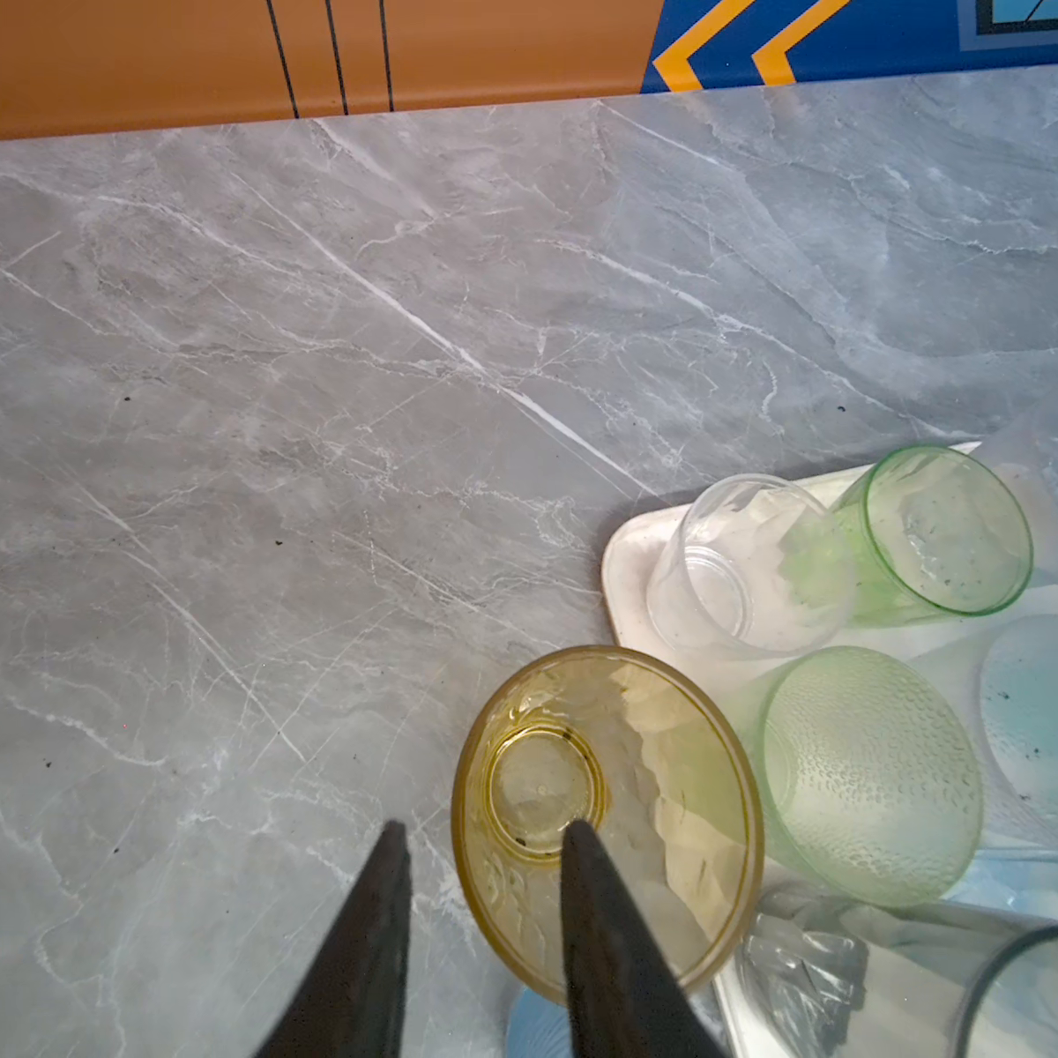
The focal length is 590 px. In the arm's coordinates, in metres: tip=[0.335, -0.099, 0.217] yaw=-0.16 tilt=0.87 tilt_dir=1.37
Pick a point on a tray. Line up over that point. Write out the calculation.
Tray: at (642, 538)
Where the gripper would land: (469, 833)
Gap right in the image: about 0.097 m
Gap up in the image: about 0.127 m
Image right, in the arm's axes = (cos(yaw), sin(yaw)) = (cos(-0.16), sin(-0.16)) = (0.987, -0.159)
Image up, in the arm's axes = (-sin(yaw), cos(yaw)) = (0.159, 0.987)
Move = gap right * image right + gap up * image up = 0.097 * (0.987, -0.159) + 0.127 * (0.159, 0.987) = (0.116, 0.110) m
New position = tip + move = (0.335, -0.099) + (0.116, 0.110) = (0.451, 0.011) m
Length of the move = sqrt(0.116^2 + 0.110^2) = 0.160 m
Lined up before moving (within 0.02 m)? 0.160 >= 0.02, so no
